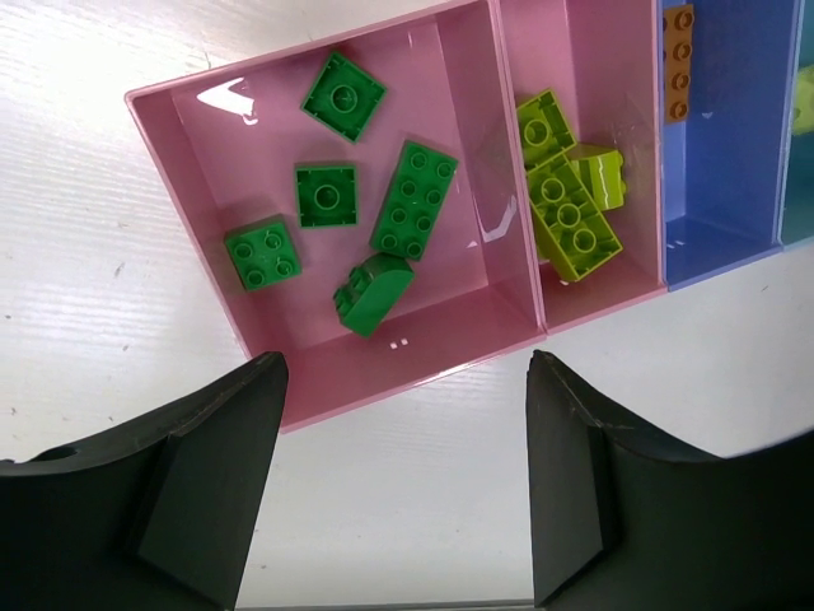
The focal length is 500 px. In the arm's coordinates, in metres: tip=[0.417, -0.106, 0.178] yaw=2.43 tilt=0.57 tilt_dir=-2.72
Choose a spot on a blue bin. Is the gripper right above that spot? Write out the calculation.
Blue bin: pixel (725, 158)
Where the gripper would land: (327, 242)
Offset right in the image ≈ 0.236 m
Offset up in the image ≈ 0.048 m
Image right, in the arm's axes = (cos(yaw), sin(yaw)) = (cos(2.43), sin(2.43)) = (-0.757, 0.653)
Image up, in the arm's axes = (-sin(yaw), cos(yaw)) = (-0.653, -0.757)
Move = offset right · image right + offset up · image up = 0.236 · (-0.757, 0.653) + 0.048 · (-0.653, -0.757) = (-0.210, 0.118) m
Goal = tip + move = (0.417, -0.106) + (-0.210, 0.118) = (0.207, 0.012) m
Distance to move = √((-0.210)² + 0.118²) = 0.241 m
Lined up (within 0.02 m)? 0.241 ≥ 0.02, so no
